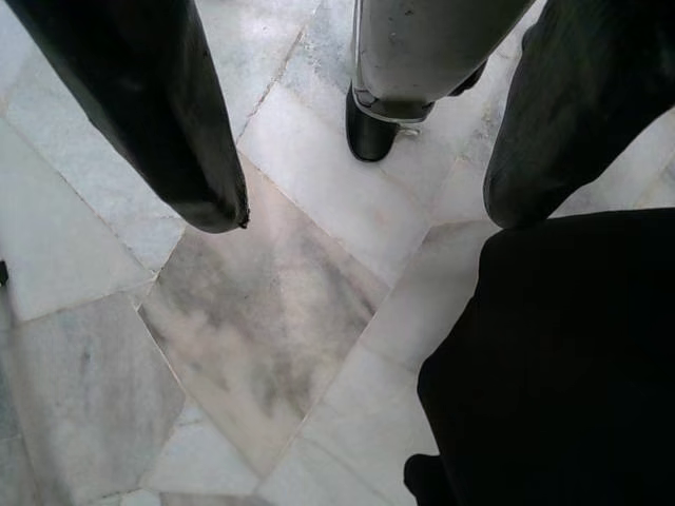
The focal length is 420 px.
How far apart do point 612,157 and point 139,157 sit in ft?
0.25

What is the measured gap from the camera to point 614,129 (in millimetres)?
64

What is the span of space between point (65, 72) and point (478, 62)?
149 millimetres

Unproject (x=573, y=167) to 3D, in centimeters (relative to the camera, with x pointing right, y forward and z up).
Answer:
(4.0, 7.2, 1.5)

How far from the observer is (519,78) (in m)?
0.08

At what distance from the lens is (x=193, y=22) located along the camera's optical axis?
67mm

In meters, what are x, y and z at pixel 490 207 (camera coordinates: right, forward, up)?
(0.036, 0.100, 0.012)

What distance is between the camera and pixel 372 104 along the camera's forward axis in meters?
0.27

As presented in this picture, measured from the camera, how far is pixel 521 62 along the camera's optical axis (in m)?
0.08

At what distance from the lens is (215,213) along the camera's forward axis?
84mm

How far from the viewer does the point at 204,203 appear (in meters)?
0.08

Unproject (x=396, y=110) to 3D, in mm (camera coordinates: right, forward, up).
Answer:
(35, 261, 90)

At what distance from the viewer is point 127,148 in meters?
0.07

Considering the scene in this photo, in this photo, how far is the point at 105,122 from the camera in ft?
0.21
